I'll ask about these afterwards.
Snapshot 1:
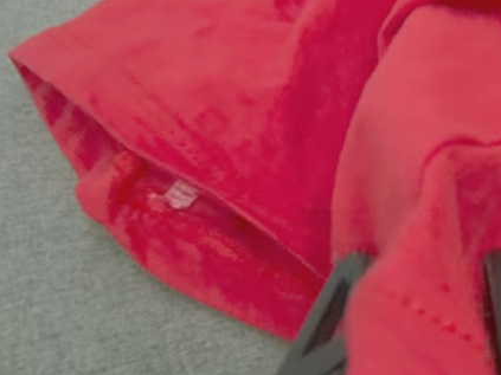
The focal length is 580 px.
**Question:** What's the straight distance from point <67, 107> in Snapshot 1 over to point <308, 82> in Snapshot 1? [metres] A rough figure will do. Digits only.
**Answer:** 0.07

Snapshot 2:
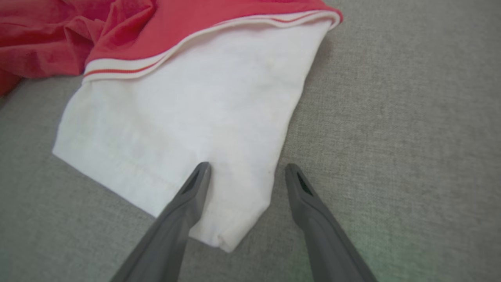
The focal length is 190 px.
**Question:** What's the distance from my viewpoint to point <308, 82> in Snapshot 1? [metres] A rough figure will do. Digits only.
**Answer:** 0.16

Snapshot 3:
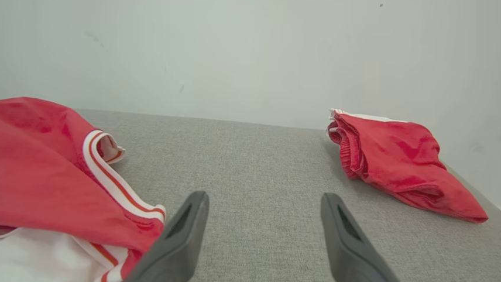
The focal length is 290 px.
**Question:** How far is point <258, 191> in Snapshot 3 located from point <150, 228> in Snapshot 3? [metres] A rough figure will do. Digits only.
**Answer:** 0.11

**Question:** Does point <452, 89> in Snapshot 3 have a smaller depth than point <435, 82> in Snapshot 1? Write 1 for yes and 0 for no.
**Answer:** 0

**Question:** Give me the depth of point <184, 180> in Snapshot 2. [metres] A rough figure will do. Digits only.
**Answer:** 0.10

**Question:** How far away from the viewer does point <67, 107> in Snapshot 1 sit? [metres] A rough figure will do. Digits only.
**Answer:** 0.18

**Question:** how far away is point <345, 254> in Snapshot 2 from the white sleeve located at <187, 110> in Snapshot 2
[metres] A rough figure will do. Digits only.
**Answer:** 0.10

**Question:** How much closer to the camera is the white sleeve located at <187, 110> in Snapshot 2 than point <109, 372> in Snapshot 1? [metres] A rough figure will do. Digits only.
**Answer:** 0.03

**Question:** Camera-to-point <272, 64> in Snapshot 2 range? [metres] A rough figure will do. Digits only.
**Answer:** 0.09

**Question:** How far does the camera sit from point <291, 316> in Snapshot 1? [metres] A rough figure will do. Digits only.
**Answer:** 0.14

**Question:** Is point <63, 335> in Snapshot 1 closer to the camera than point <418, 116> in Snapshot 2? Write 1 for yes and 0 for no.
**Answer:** 0

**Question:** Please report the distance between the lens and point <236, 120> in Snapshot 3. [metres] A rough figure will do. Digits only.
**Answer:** 0.65

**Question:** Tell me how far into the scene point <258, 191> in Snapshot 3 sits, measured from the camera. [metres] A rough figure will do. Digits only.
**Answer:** 0.28

